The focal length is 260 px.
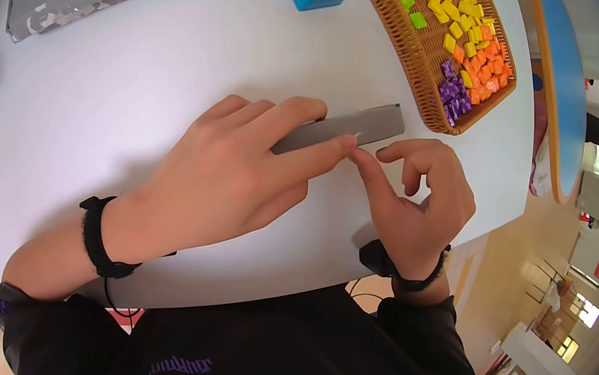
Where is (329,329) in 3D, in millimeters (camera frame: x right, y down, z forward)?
(44, 178, 297)

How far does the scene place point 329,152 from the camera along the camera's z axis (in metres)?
0.161

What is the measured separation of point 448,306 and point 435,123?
0.276 m

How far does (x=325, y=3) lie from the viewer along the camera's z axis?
0.744ft

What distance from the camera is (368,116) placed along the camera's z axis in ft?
0.637

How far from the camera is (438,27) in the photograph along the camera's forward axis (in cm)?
27.6

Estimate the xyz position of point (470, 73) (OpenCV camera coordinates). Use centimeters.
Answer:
(26.1, -16.0, 29.9)

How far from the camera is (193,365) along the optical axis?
0.638 ft

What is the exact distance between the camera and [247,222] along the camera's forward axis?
17.2 centimetres

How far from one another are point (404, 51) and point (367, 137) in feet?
0.529

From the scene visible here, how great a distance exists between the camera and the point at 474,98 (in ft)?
1.008

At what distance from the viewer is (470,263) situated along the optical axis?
176.0 centimetres

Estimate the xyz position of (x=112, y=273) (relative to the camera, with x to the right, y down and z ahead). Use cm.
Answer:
(-15.3, 7.4, 17.0)

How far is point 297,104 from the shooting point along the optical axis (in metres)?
0.162
